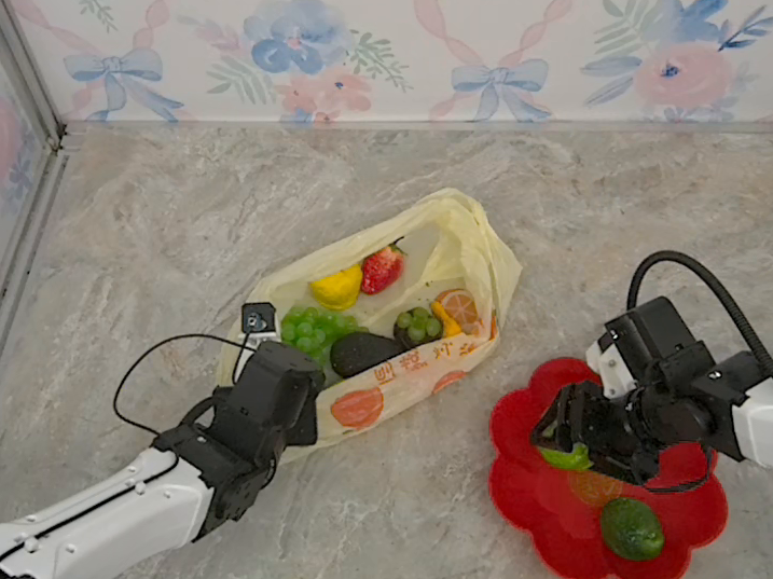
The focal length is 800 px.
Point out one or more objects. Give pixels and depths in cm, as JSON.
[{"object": "pale yellow plastic bag", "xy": [384, 318], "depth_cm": 101.8}, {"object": "dark avocado in bag", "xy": [352, 353], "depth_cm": 93.5}, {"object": "purple mangosteen green calyx", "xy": [416, 326], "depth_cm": 94.9}, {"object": "dark green avocado", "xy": [629, 523], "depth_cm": 80.2}, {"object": "red fruit in bag", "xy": [381, 270], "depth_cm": 102.0}]
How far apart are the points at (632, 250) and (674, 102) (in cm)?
28.7
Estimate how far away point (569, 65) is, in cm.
118.4
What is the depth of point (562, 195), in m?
1.152
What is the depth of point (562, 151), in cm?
120.5
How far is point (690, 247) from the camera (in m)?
1.094
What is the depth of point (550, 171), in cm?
117.8
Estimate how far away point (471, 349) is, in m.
0.939
